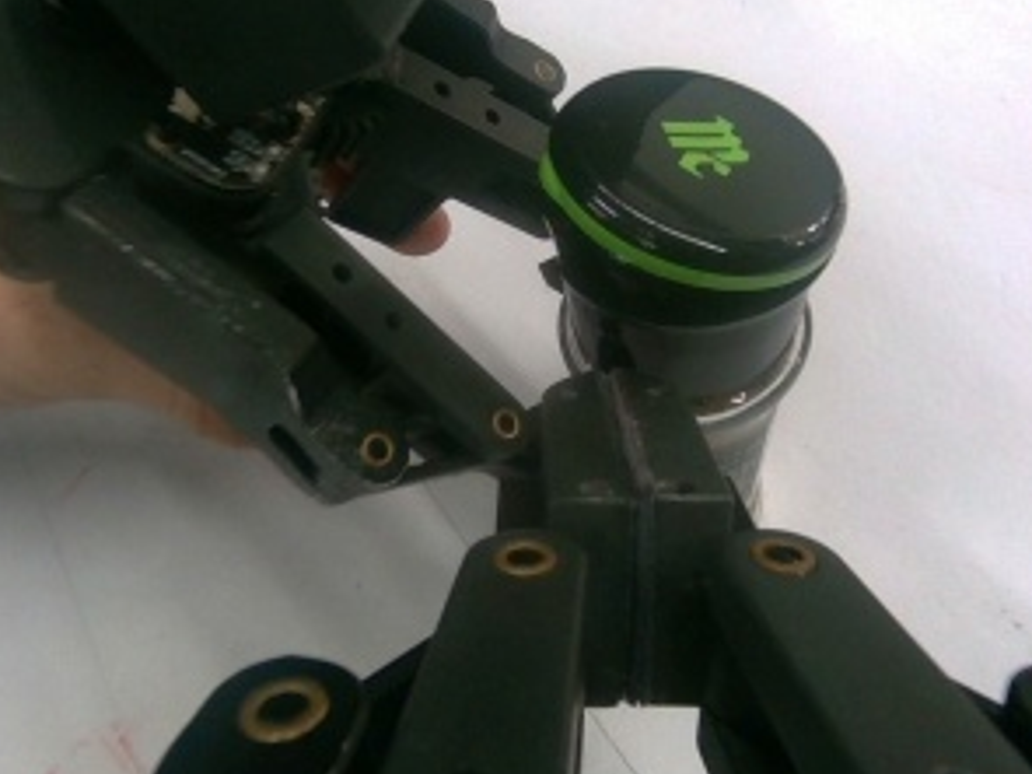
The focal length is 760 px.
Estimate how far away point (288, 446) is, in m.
0.109
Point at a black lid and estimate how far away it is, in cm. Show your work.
Pixel: (690, 173)
Edges: (552, 154), (844, 210)
Span in the image = √((844 − 552)² + (210 − 154)²) = 297 px
Actual span ≈ 3.8 cm
Depth = focal length × actual span ÷ span in the image = 760 × 3.8 ÷ 297 = 9.7 cm
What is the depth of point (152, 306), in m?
0.096
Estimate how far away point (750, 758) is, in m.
0.067
